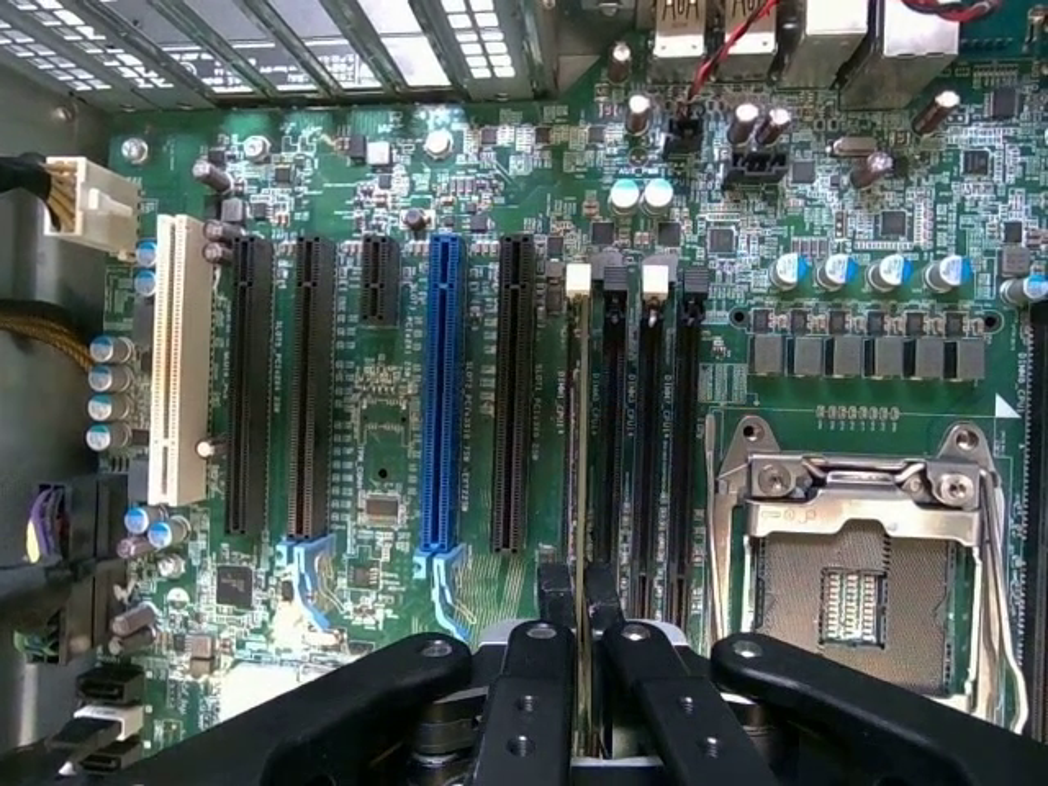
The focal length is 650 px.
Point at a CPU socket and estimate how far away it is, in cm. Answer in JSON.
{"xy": [852, 573], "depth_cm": 17.4}
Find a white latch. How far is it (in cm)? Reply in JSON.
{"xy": [577, 279], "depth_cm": 16.9}
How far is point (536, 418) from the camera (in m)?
0.187
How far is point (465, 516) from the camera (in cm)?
19.1
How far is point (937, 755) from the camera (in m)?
0.076
